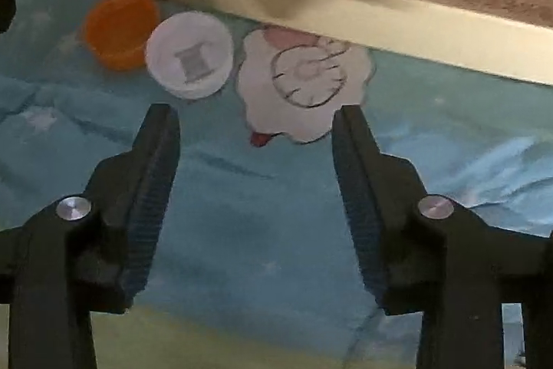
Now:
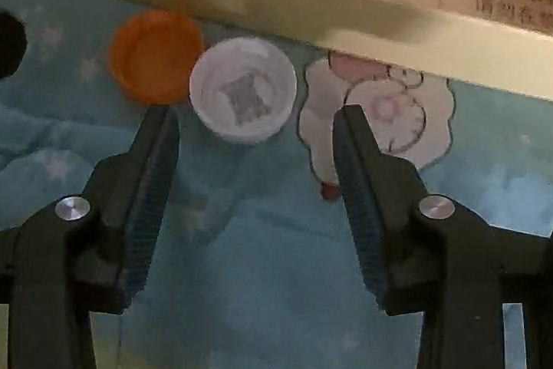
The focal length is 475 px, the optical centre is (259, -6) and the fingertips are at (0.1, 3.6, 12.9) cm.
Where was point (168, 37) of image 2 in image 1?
[132, 15]
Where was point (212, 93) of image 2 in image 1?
[166, 58]
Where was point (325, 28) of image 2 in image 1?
[264, 5]
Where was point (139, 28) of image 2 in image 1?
[110, 8]
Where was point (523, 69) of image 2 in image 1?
[441, 40]
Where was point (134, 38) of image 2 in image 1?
[106, 16]
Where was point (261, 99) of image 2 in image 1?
[206, 63]
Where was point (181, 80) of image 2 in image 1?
[140, 48]
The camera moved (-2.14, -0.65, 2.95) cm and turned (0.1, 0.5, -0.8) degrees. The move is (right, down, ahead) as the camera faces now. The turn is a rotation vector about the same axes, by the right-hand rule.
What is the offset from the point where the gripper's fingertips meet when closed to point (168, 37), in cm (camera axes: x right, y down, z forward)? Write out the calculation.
Same point in image 1: (132, 15)
Lens distortion: small
Corrected for the turn = (132, 15) rotated by (-0.1, -0.5, 0.8) degrees = (127, 14)
Parallax in x = 127 − 168 = -41 px
Pixels from centre = 127 − 259 = -132 px
Depth = (focal length × move right − pixels from centre × move ahead) ÷ parallax = (475 × (-2.14) − (-132) × 2.95) ÷ (-41) = (-1016.5 − (-389.4)) ÷ (-41) = -627.1 ÷ (-41) = 15.3 cm
Right of the camera = (x − centre x) × depth ÷ focal length = (168 − 259) × 15.3 ÷ 475 = -2.9 cm
Down from the camera = (y − centre y) × depth ÷ focal length = (37 − (-6)) × 15.3 ÷ 475 = 1.4 cm
From the fingertips = (right, down, depth) − fingertips = (-2.9, 1.4, 15.3) − (0.1, 3.6, 12.9) = (-3.0, -2.2, 2.4) cm
If I closed now, would that point be between the fingertips? no
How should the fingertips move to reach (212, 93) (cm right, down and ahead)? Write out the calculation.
Same point in image 1: (166, 58)
Lens distortion: small
Corrected for the turn = (166, 58) rotated by (-0.1, -0.5, 0.8) degrees = (161, 58)
Parallax in x = 161 − 212 = -51 px
Pixels from centre = 161 − 259 = -98 px
Depth = (focal length × move right − pixels from centre × move ahead) ÷ parallax = (475 × (-2.14) − (-98) × 2.95) ÷ (-51) = (-1016.5 − (-289.1)) ÷ (-51) = -727.4 ÷ (-51) = 14.3 cm
Right of the camera = (x − centre x) × depth ÷ focal length = (212 − 259) × 14.3 ÷ 475 = -1.4 cm
Down from the camera = (y − centre y) × depth ÷ focal length = (93 − (-6)) × 14.3 ÷ 475 = 3.0 cm
From the fingertips = (right, down, depth) − fingertips = (-1.4, 3.0, 14.3) − (0.1, 3.6, 12.9) = (-1.5, -0.6, 1.4) cm
If I closed now, would that point be between the fingertips? maybe
